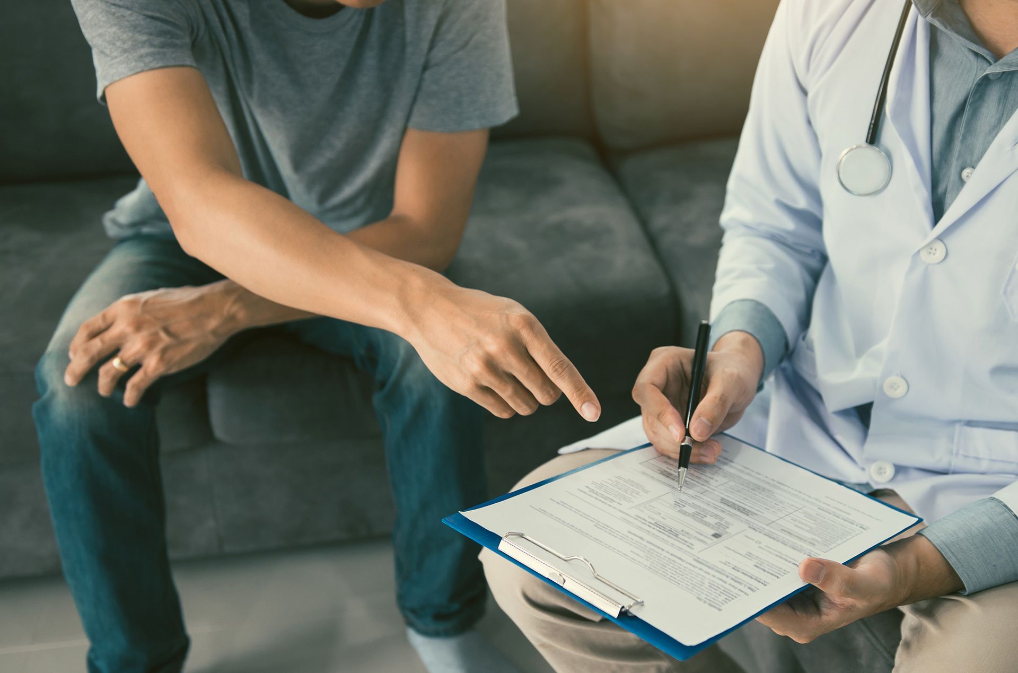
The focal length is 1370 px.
**distance camera the black pen at (693,397)**
1.090 meters.

**Depth-wise, the blue clipboard or the couch cushion at (502,253): which comes first?**
The blue clipboard.

**If you measured straight from the blue clipboard at (629,620) to the clipboard metal clip at (567,577) with a ruler, what would you get?**
0.054 meters.

